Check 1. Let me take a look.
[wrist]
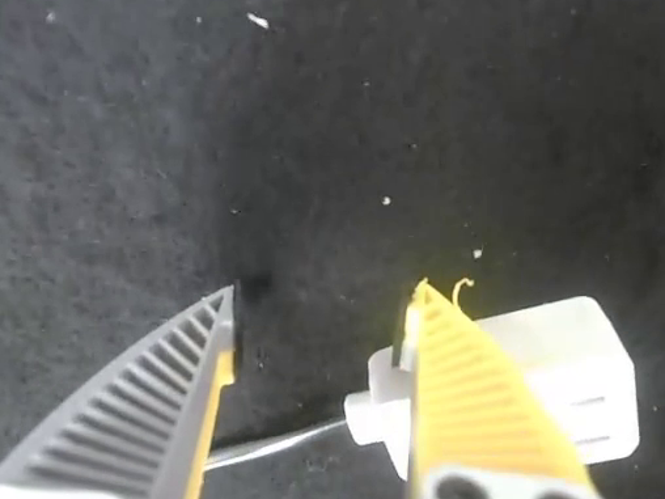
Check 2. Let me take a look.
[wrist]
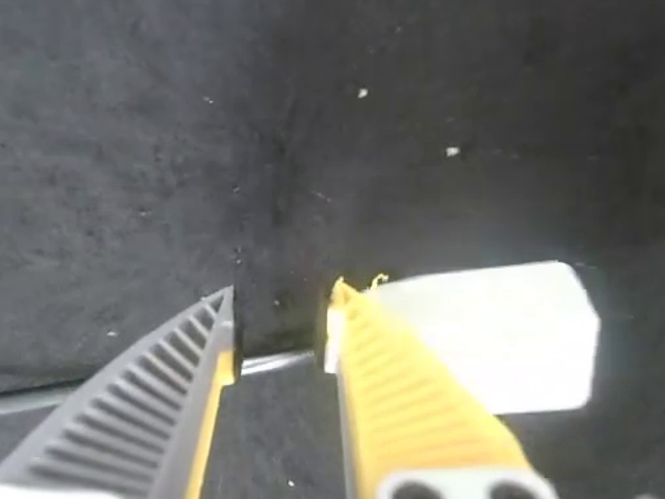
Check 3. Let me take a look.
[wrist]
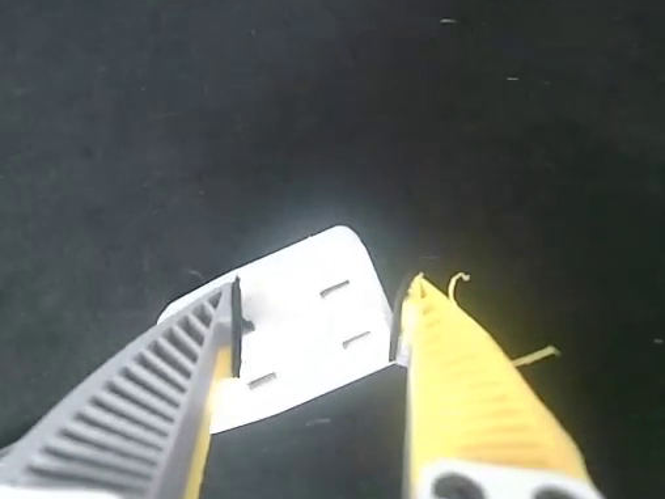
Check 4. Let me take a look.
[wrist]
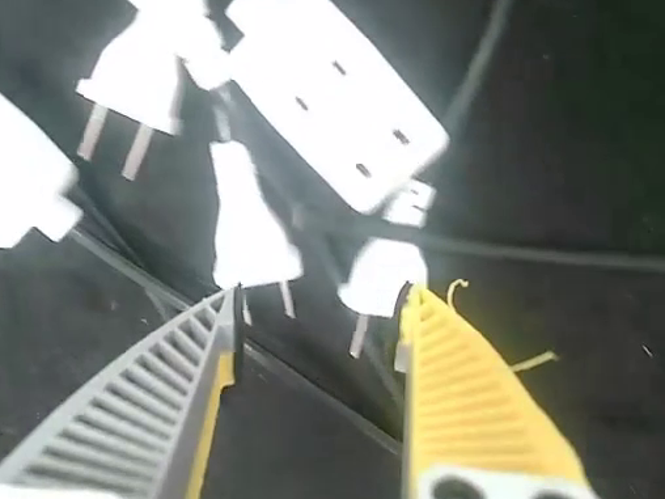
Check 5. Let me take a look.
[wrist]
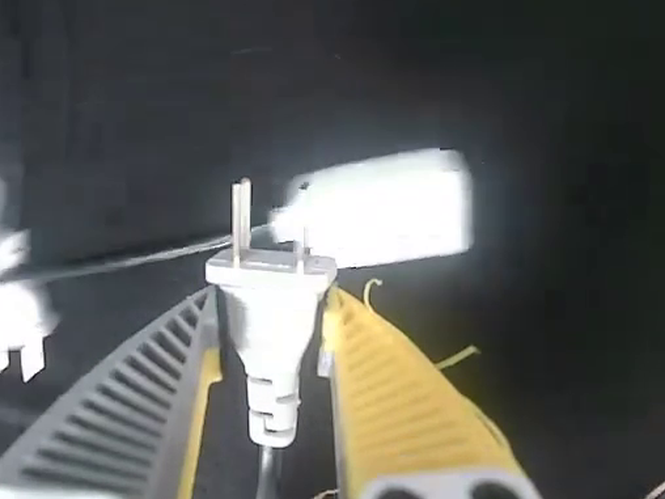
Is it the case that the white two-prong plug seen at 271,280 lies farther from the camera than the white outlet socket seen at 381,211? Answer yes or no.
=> no
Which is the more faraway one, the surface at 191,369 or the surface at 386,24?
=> surface at 386,24
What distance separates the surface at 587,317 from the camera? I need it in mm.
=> 232
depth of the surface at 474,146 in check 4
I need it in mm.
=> 155
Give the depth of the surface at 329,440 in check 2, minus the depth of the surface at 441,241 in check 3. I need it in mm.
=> 31
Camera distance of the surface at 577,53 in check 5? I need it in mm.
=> 180
